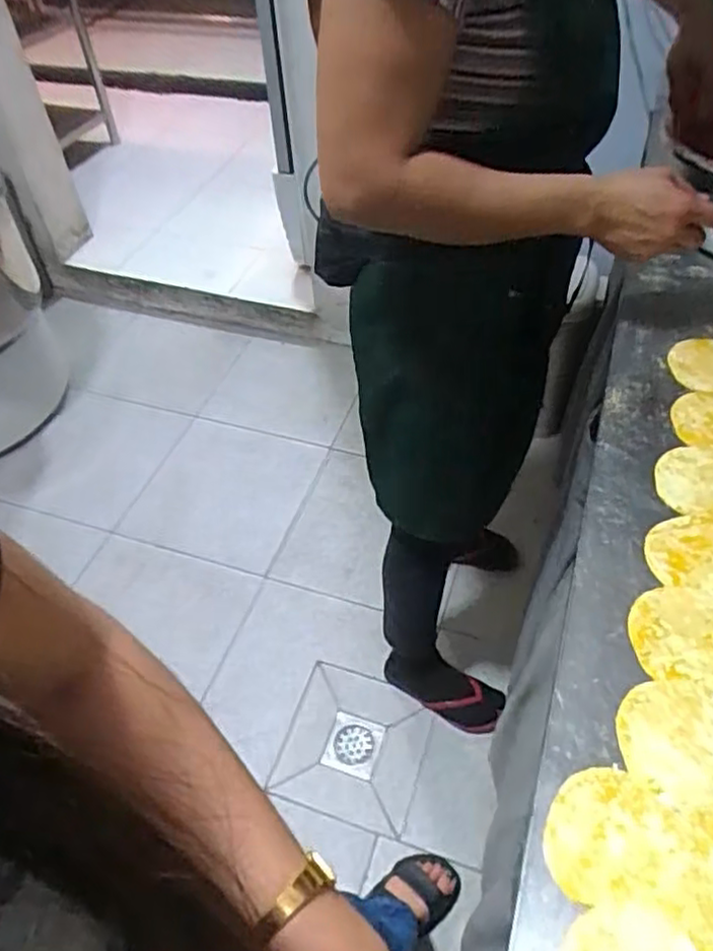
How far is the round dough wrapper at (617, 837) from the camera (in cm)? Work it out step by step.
Edges: (595, 767), (595, 905)
True span: about 8.6 cm
Span in the image = 905 - 767 = 138 px
Focal length: about 690 px
Distance = focal length * true span / span in the image = 690 * 8.6 / 138 = 43.0 cm
